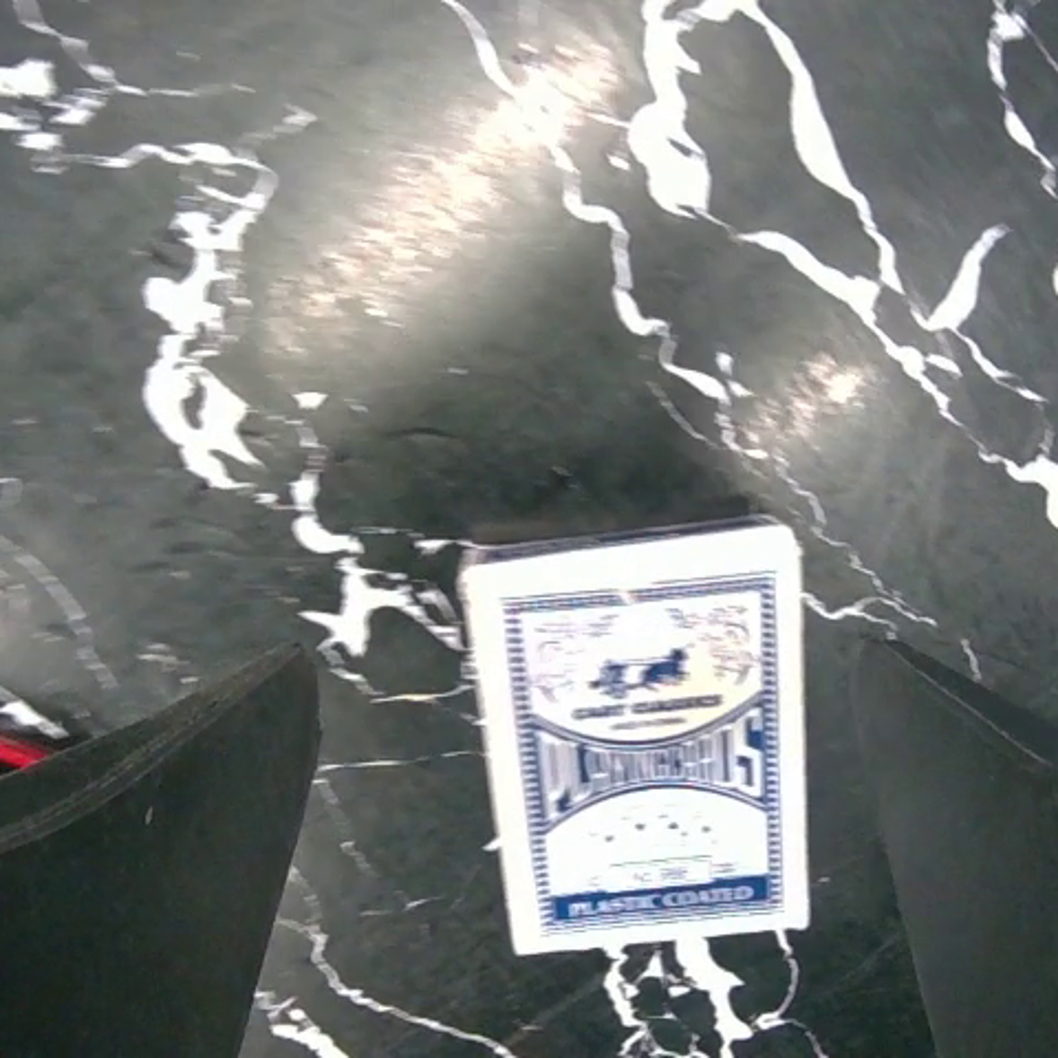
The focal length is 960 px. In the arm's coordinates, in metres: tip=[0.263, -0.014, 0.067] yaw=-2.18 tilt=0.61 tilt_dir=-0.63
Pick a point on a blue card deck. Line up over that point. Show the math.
Blue card deck: at (635, 627)
Spot straight below the gripper: (585, 583)
Error right in the picture ≈ 0.010 m
Error up in the picture ≈ -0.009 m
Picture right, in the arm's axes = (cos(yaw), sin(yaw)) = (cos(-2.18), sin(-2.18)) = (-0.572, -0.820)
Picture up, in the arm's axes = (-sin(yaw), cos(yaw)) = (0.820, -0.572)
Move = error right * picture right + error up * picture up = 0.010 * (-0.572, -0.820) + (-0.009) * (0.820, -0.572) = (-0.013, -0.003) m
Goal = tip + move = (0.263, -0.014) + (-0.013, -0.003) = (0.250, -0.017) m
Distance to move = sqrt((-0.013)^2 + (-0.003)^2) = 0.013 m
Lined up before moving (within 0.02 m)? 0.013 < 0.02, so yes
